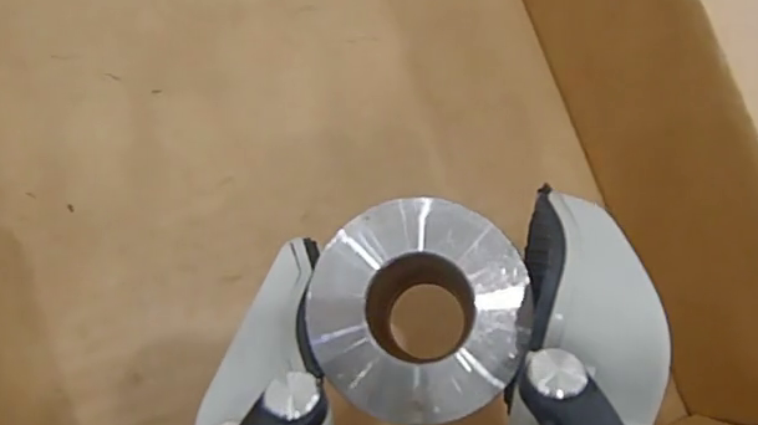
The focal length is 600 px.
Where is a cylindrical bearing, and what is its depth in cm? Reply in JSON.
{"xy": [396, 246], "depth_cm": 11.2}
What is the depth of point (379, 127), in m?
0.18
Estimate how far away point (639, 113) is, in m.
0.16
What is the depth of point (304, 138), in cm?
18.0
